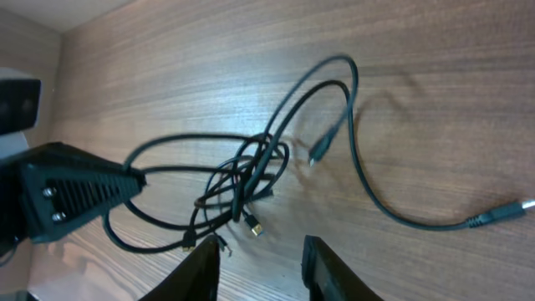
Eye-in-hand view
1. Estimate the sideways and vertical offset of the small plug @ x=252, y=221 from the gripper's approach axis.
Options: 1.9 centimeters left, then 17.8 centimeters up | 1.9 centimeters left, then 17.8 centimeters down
1.9 centimeters left, then 17.8 centimeters down
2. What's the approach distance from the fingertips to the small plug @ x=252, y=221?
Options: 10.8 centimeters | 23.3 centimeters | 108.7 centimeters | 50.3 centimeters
23.3 centimeters
